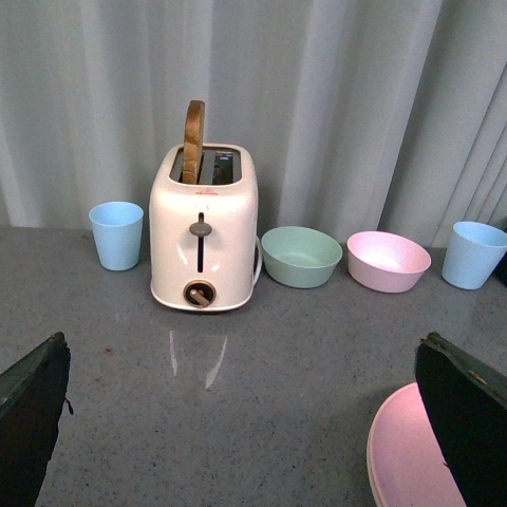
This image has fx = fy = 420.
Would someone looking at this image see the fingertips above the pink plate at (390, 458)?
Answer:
Yep.
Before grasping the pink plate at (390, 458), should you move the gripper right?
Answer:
Yep.
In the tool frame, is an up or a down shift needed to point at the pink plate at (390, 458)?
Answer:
Shift down.
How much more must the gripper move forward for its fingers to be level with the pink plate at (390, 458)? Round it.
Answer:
About 15 centimetres along the axis.
